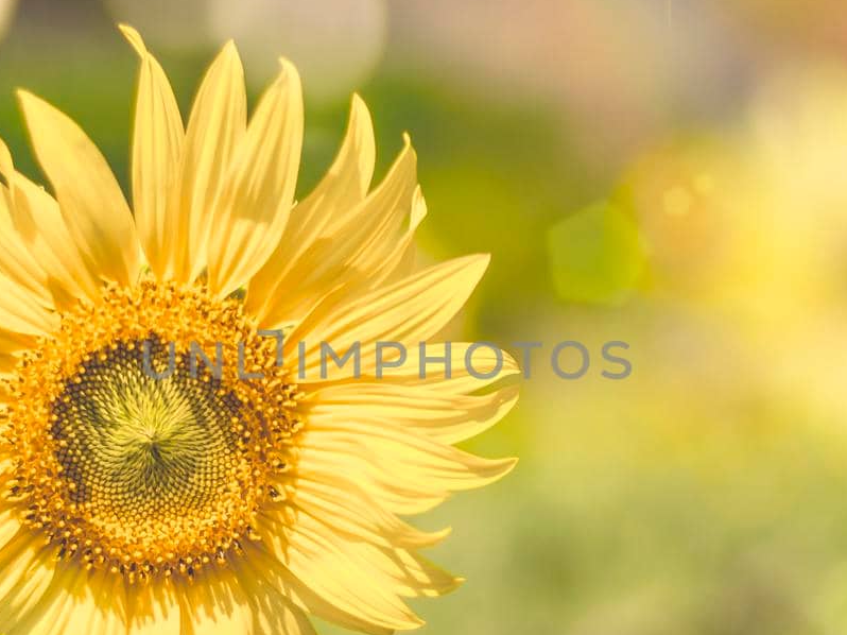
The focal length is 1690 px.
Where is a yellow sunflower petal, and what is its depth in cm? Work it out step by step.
Position in the image: (159, 168)
Edges: (133, 29), (173, 276)
Apparent span = √((173 - 133)² + (276 - 29)²) = 250 px
Physical span ≈ 5.0 cm
Depth = focal length · physical span / apparent span = 1690 · 5.0 / 250 = 33.8 cm
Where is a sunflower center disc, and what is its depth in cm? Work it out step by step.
Position in the image: (150, 433)
Edges: (54, 548), (241, 314)
Apparent span = √((241 - 54)² + (548 - 314)²) = 300 px
Physical span ≈ 6.1 cm
Depth = focal length · physical span / apparent span = 1690 · 6.1 / 300 = 34.4 cm
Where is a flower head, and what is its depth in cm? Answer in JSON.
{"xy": [142, 417], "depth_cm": 35.4}
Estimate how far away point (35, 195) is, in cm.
32.7
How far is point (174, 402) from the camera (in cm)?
35.5
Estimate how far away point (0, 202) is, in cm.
32.9
